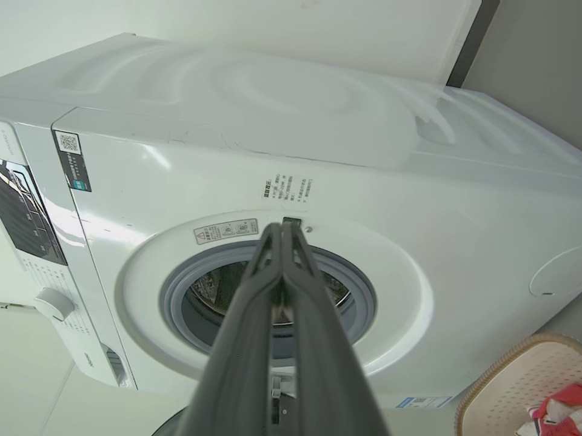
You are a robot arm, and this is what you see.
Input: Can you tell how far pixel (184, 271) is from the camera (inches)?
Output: 15.9 in
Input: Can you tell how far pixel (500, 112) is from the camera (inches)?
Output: 24.0 in
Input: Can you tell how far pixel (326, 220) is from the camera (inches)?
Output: 14.0 in
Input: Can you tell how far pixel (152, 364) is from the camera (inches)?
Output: 21.4 in
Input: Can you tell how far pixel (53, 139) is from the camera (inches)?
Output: 10.3 in
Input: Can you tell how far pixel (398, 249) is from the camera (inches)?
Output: 14.4 in
